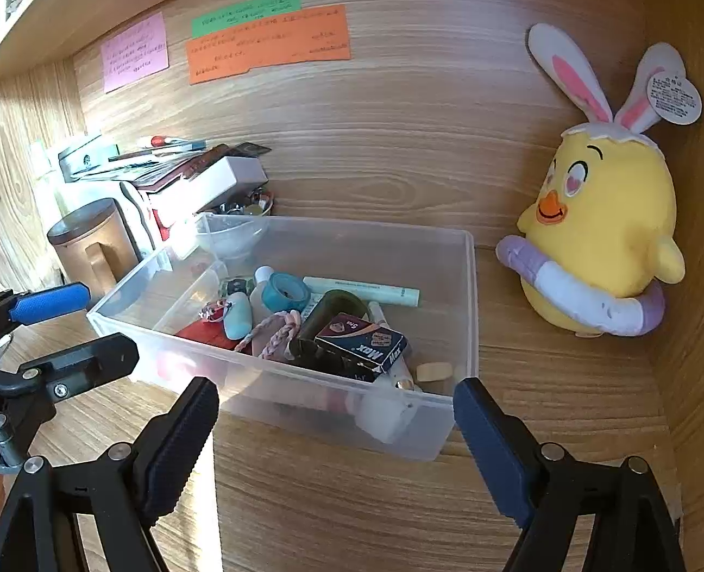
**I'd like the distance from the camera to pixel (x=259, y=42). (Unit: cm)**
29.0cm

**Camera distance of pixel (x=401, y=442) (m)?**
0.174m

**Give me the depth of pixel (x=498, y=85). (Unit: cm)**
26.4cm

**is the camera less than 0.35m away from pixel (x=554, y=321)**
yep

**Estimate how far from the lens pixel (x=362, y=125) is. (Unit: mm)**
330mm

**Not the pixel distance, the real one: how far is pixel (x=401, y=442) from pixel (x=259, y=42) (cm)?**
40.0cm

